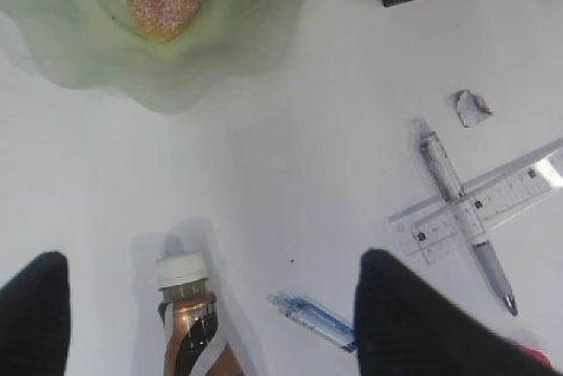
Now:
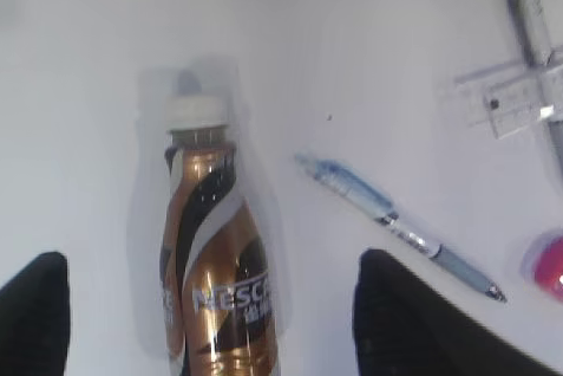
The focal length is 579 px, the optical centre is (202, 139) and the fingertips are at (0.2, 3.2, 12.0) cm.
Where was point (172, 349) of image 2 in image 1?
out of view
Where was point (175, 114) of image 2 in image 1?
[163, 273]
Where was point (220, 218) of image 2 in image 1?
[208, 360]
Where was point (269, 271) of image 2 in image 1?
out of view
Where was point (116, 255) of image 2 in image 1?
out of view
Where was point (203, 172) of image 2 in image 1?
[191, 322]
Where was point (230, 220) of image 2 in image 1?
[217, 361]
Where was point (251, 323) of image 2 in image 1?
out of view
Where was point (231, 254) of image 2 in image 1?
out of view
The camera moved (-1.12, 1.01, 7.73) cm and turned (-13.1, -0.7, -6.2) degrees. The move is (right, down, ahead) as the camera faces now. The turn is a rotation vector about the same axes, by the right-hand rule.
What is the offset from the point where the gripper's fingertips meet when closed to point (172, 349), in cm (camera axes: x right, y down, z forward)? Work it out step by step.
Same point in image 1: out of view, so can't triangulate
Estimated depth ≈ 29.8 cm
Right of the camera = (x − centre x) × depth / focal length = (172 − 202) × 29.8 / 579 = -1.5 cm
Down from the camera = (y − centre y) × depth / focal length = (349 − 139) × 29.8 / 579 = 10.8 cm
From the fingertips = (right, down, depth) − fingertips = (-1.5, 10.8, 29.8) − (0.2, 3.2, 12.0) = (-1.7, 7.6, 17.8) cm
Between the fingers? no
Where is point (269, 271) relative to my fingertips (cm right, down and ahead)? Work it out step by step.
Same point in image 1: out of view, so can't triangulate
Estimated depth ≈ 34.1 cm
Right of the camera = (x − centre x) × depth / focal length = (269 − 202) × 34.1 / 579 = 3.9 cm
Down from the camera = (y − centre y) × depth / focal length = (271 − 139) × 34.1 / 579 = 7.8 cm
From the fingertips = (right, down, depth) − fingertips = (3.9, 7.8, 34.1) − (0.2, 3.2, 12.0) = (3.7, 4.6, 22.1) cm
Between the fingers? no
